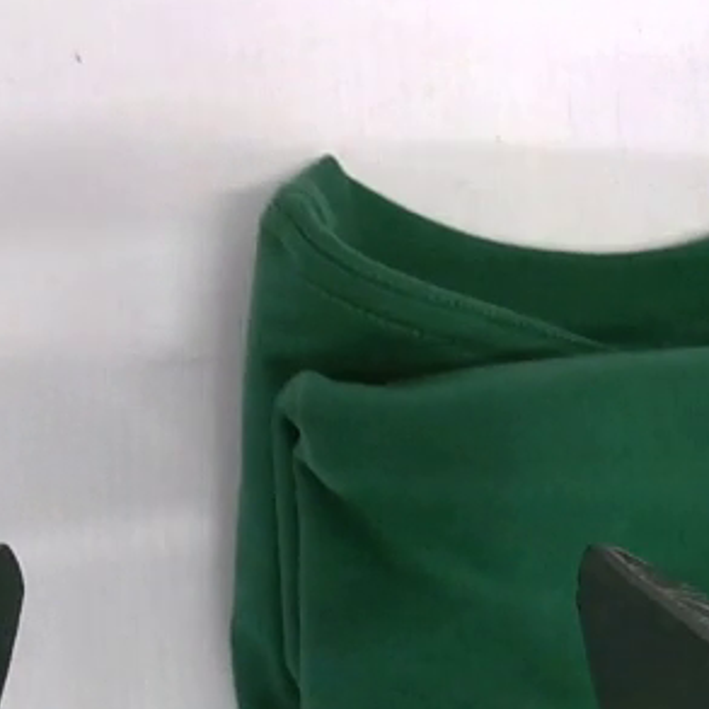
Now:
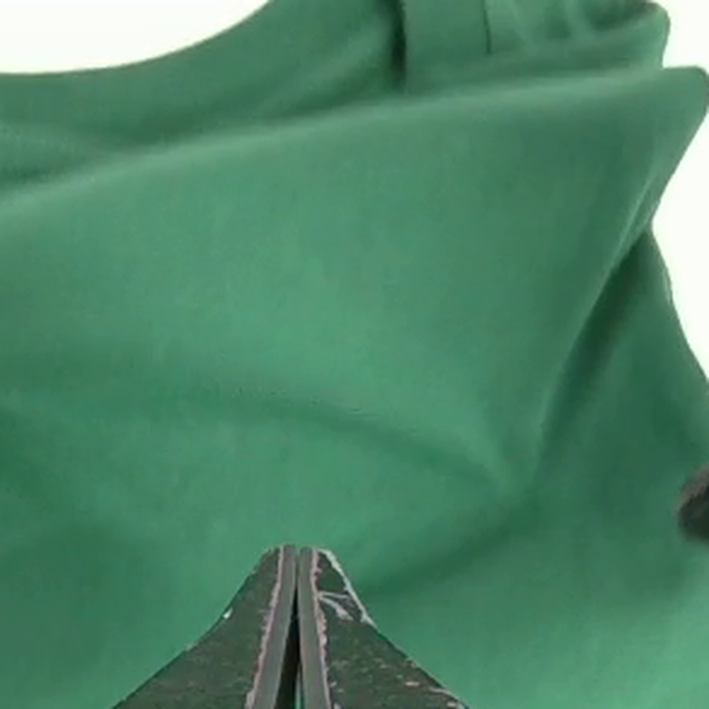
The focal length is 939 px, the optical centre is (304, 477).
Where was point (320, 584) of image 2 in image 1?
on the gripper
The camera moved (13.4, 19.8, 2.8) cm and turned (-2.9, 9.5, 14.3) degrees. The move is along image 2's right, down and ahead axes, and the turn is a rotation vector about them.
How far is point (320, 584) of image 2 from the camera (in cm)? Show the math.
In image 1: it moves with the camera, so can't triangulate
Depth by eye: about 12.3 cm
